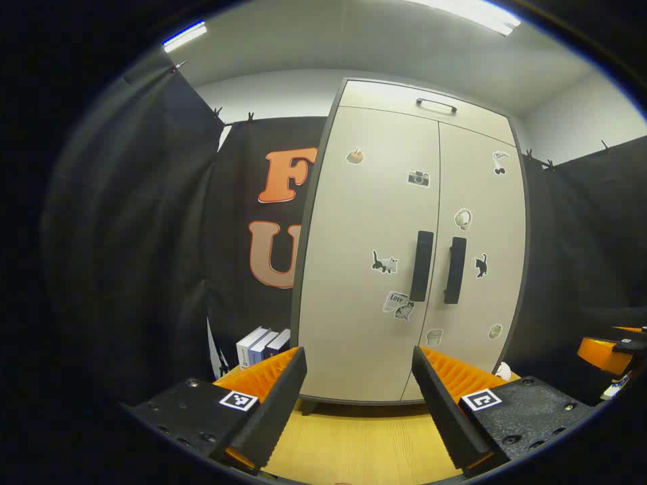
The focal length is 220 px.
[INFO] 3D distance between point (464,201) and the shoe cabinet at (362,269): 30 centimetres.
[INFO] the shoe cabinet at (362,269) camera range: 42 centimetres.
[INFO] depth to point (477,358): 37 centimetres.
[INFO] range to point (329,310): 43 centimetres.
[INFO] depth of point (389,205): 43 centimetres.
